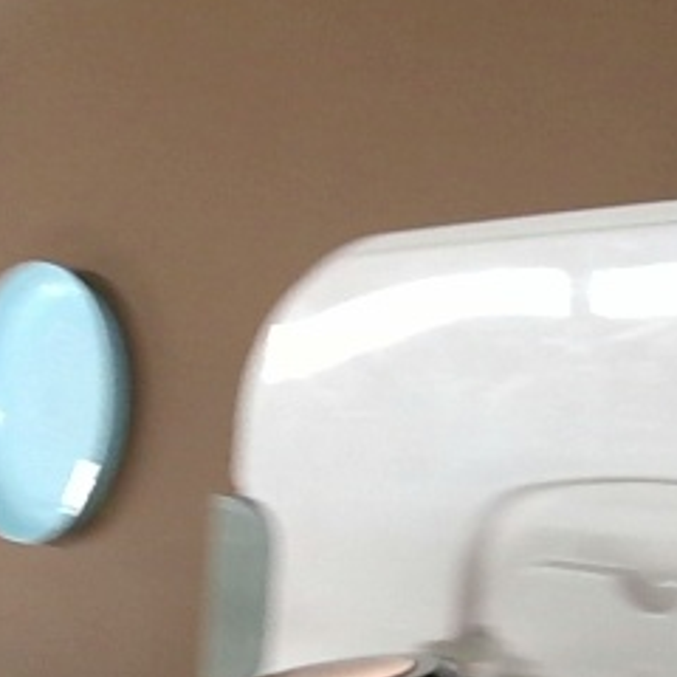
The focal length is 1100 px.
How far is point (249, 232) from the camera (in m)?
0.616
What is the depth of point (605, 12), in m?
0.472
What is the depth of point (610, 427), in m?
0.288
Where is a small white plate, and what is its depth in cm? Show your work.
Location: (43, 399)
Endpoints: (24, 543), (58, 268)
Apparent size = √((58 - 24)² + (543 - 268)²) = 277 px
True size ≈ 18.4 cm
Distance = focal length · true size / apparent size = 1100 · 18.4 / 277 = 73.1 cm
